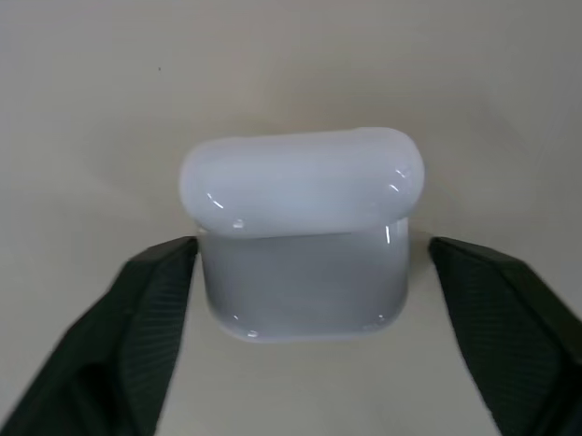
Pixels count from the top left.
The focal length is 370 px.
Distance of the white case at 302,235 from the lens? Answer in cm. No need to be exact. The depth is 8cm.
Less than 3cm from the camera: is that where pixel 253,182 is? no
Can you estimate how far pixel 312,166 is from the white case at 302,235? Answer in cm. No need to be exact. About 2cm apart.
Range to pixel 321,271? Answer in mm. Its depth is about 86mm.
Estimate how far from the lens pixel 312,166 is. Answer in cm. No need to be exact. I'd say 7cm.
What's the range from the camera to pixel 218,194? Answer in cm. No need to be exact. I'd say 7cm.
